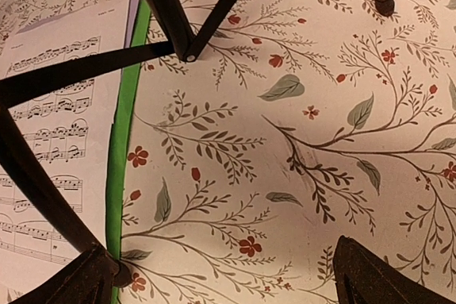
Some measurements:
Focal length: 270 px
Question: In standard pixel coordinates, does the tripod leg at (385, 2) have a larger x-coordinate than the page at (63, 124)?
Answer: Yes.

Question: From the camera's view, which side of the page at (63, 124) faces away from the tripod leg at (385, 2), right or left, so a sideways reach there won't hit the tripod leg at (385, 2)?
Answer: Left.

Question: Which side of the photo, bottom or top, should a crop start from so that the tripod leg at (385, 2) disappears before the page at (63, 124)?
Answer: Top.

